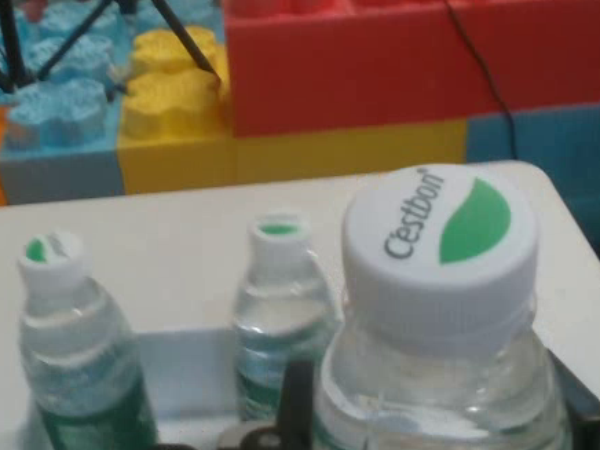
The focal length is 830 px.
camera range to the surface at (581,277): 0.669 meters
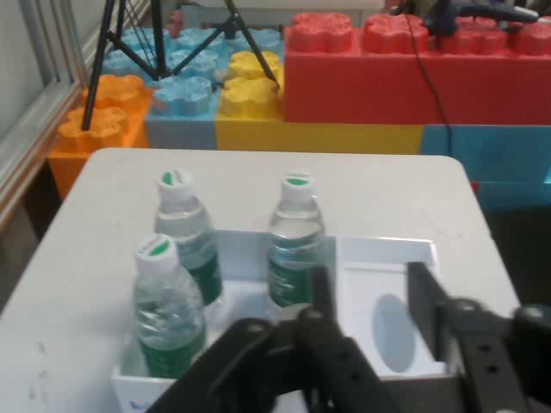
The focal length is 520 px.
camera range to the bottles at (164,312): 0.420 meters
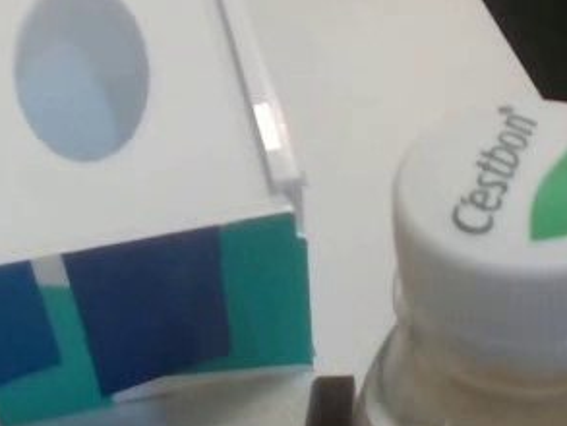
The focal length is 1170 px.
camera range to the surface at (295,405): 0.348 meters
